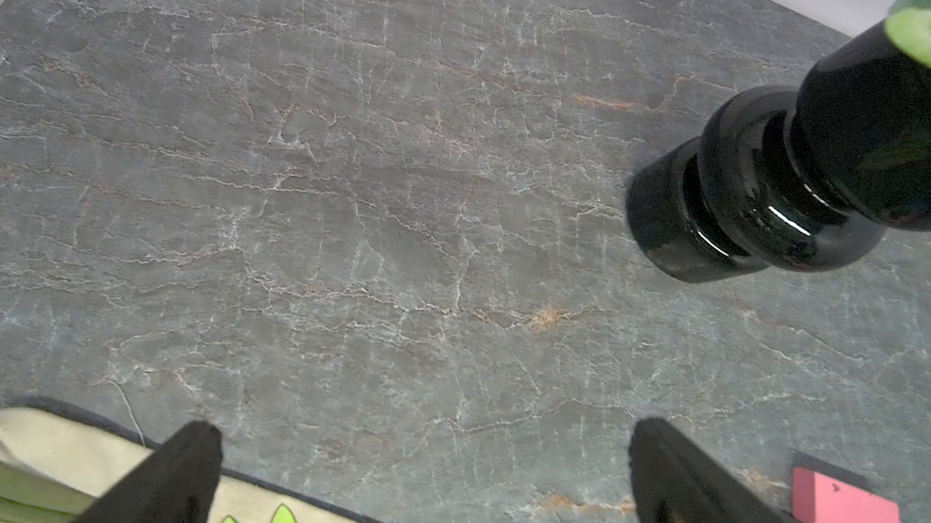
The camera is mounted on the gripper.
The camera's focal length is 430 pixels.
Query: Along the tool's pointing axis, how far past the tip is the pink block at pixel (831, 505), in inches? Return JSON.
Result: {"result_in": 3.7}
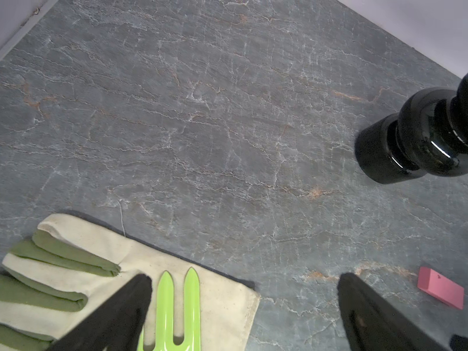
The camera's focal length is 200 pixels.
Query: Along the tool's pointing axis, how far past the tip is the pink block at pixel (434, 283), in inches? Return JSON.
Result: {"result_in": 4.4}
